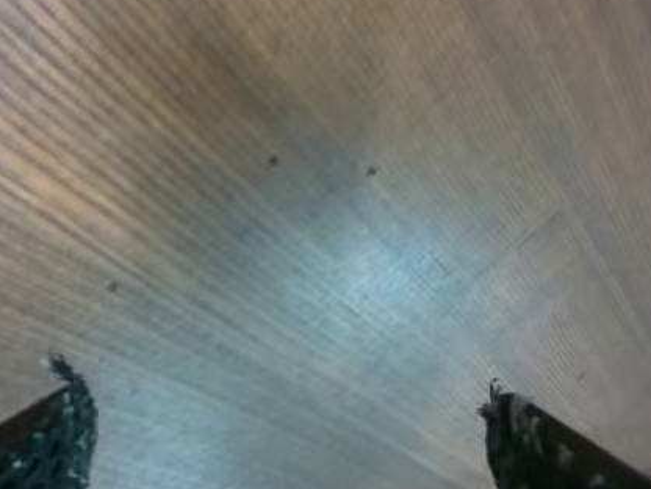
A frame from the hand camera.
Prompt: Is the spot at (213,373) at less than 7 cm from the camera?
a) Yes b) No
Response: b

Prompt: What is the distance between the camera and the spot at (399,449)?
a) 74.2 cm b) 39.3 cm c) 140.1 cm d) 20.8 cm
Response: d

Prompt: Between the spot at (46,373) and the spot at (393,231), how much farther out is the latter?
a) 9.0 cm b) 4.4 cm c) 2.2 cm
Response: c

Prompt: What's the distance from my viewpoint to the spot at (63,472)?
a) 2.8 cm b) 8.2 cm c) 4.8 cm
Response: b

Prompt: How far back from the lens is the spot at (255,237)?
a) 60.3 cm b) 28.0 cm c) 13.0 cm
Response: c

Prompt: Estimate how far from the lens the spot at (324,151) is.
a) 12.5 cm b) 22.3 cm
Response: a

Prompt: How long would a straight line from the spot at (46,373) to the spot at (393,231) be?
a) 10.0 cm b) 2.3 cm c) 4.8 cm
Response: a

